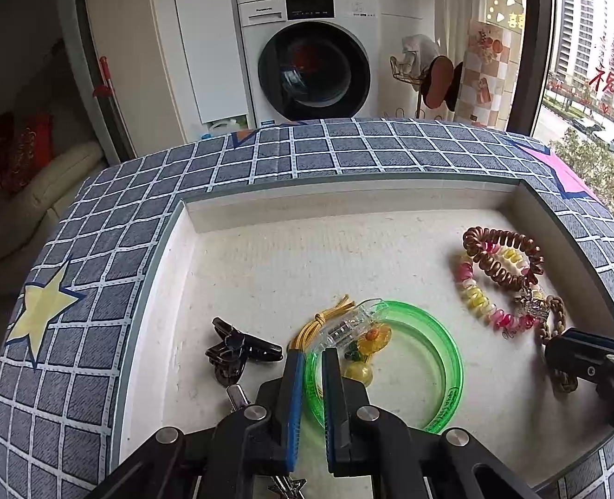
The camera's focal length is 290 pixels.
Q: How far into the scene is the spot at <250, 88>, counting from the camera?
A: 1.160 m
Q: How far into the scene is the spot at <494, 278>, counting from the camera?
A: 0.154 m
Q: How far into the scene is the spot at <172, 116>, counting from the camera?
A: 0.898 m
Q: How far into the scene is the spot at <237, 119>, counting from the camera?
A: 1.281 m
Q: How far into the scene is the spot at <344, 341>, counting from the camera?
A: 0.127 m
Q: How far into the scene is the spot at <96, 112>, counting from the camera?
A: 0.811 m
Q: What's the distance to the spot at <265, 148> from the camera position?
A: 0.322 m
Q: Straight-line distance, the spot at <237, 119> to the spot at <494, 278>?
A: 1.382 m
